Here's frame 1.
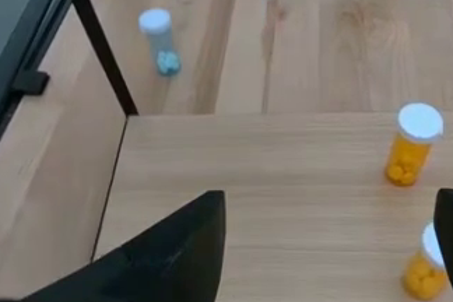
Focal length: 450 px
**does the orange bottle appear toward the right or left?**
right

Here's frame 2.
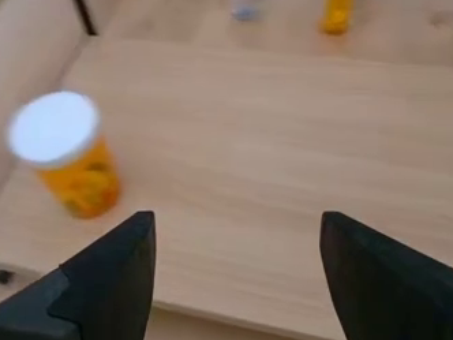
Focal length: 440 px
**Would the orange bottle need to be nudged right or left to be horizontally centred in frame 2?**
right

